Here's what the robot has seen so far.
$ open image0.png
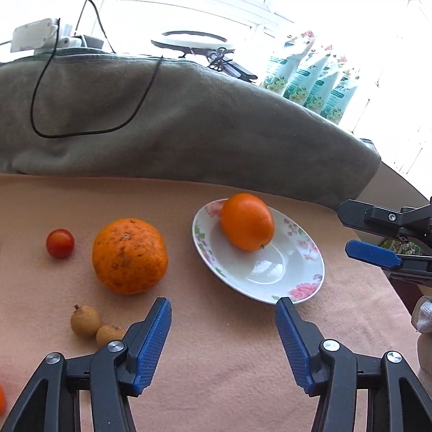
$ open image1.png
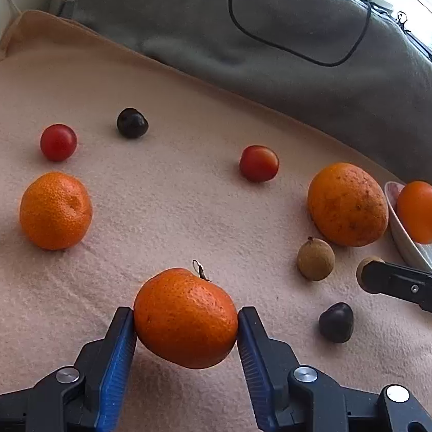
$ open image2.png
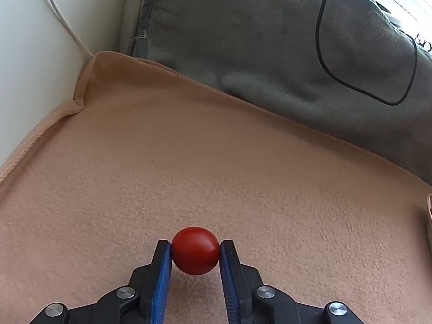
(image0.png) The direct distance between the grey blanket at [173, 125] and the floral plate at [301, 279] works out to 25.9 cm.
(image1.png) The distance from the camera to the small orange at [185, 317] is 9.9 cm.
